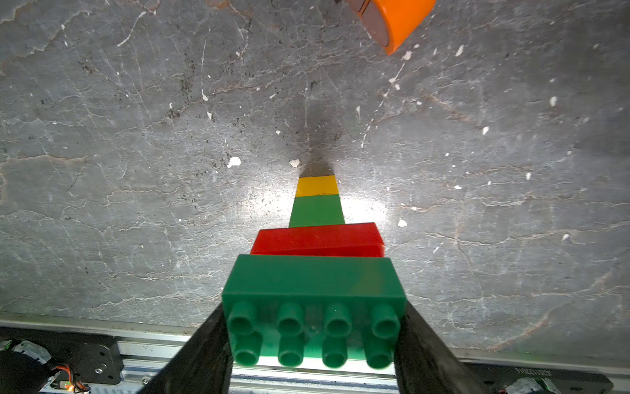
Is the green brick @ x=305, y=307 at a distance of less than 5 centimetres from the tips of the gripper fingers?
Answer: Yes.
